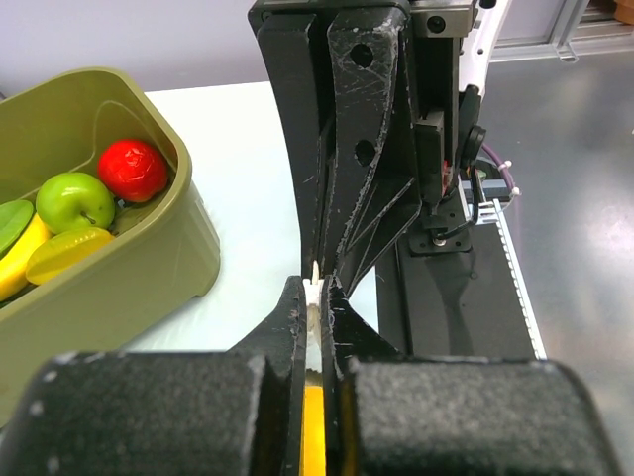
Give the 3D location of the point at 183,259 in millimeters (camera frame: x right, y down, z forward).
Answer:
(-133, 22, 378)

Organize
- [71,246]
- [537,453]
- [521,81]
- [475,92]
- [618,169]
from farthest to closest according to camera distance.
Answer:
[521,81] → [618,169] → [71,246] → [475,92] → [537,453]

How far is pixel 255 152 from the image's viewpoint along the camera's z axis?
0.580m

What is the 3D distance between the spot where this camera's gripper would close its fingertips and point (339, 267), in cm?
1.3

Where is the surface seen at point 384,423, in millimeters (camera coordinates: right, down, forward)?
(5, 15, 30)

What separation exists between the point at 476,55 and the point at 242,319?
367 millimetres

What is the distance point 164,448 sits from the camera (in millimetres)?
29

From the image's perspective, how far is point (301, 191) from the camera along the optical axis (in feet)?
0.519

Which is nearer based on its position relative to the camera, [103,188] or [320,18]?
[320,18]

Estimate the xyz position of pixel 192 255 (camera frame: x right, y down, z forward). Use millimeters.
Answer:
(-127, 19, 388)

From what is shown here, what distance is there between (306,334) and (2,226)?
518 mm

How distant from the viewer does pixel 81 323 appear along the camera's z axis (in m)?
0.341

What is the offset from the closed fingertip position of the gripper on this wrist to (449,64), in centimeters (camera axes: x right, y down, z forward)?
(5.3, -8.5, 0.1)

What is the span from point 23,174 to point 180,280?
0.273 metres

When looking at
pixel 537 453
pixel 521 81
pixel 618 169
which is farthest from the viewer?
pixel 521 81

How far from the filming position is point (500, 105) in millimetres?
576

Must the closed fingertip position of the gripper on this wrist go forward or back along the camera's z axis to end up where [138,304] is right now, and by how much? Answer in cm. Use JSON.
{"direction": "forward", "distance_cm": 22.7}

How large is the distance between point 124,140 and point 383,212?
44.2 centimetres

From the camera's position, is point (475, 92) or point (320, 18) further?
point (475, 92)

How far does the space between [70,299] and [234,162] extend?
0.317 metres

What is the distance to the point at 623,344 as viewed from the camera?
14.59 inches

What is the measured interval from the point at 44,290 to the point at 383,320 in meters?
0.312

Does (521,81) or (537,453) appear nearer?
(537,453)

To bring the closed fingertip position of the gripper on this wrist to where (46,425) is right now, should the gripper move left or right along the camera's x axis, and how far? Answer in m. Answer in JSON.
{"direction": "left", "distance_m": 0.019}

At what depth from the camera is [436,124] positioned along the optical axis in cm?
15.7

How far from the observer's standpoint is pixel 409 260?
44.9 centimetres

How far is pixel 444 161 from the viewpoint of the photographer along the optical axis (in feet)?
0.565
